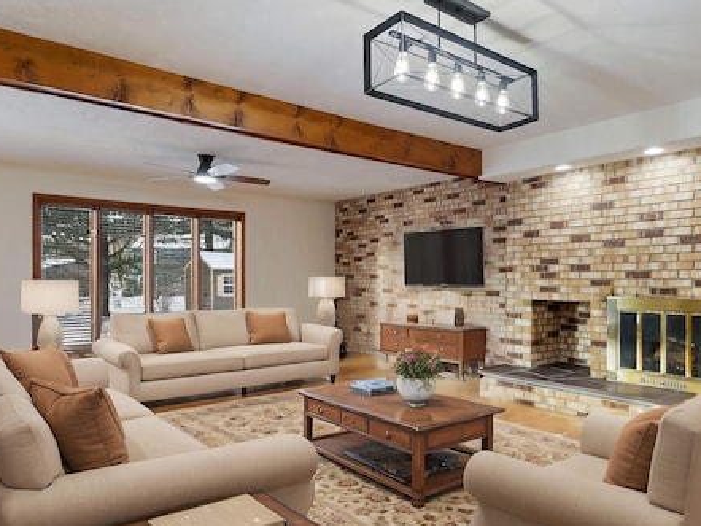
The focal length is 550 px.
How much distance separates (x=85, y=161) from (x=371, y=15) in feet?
14.9

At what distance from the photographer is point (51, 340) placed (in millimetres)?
4630

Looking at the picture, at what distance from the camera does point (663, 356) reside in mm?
4434

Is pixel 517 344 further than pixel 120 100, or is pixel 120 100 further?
pixel 517 344

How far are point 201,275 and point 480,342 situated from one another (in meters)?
4.07

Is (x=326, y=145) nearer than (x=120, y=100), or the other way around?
(x=120, y=100)

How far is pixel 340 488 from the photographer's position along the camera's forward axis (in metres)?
3.10

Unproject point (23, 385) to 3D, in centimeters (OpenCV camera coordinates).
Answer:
(-138, 53, 247)

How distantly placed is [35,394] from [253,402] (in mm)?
3180

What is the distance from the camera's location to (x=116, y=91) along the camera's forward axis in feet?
11.6

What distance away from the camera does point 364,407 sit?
334 cm

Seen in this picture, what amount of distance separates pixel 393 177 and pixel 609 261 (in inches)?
111

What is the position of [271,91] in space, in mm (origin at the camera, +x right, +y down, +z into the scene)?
(-547, -1214, 4032)

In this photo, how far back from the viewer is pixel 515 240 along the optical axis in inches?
224

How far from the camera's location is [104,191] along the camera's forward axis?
718 cm

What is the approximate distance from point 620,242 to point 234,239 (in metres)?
5.43

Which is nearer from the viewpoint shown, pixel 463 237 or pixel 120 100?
pixel 120 100

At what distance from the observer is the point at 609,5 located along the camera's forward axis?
2.60 meters

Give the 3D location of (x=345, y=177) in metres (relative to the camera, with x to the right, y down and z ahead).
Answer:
(-0.04, -1.04, 6.80)

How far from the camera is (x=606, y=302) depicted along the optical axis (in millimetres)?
4814

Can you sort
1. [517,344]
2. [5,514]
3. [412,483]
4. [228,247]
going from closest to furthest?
[5,514] → [412,483] → [517,344] → [228,247]

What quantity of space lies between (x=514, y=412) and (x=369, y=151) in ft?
8.63

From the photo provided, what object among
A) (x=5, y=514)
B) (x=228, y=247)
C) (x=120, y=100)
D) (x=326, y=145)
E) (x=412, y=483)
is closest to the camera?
(x=5, y=514)
